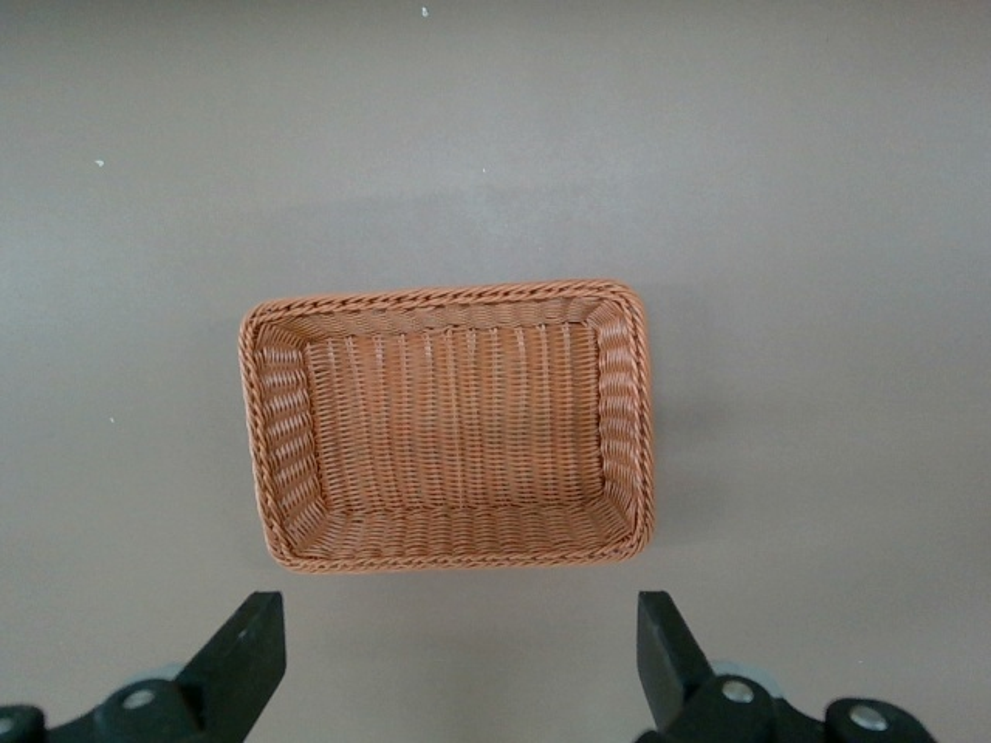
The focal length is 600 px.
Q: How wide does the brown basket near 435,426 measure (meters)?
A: I'd say 0.239 meters.
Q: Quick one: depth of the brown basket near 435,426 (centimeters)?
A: Estimated at 56.7 centimeters.
